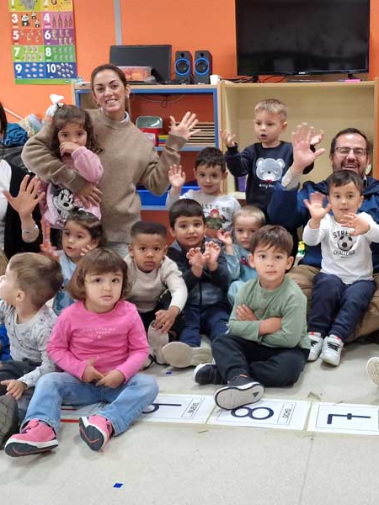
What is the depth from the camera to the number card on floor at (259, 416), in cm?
225.8
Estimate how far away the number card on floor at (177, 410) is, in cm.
230.9
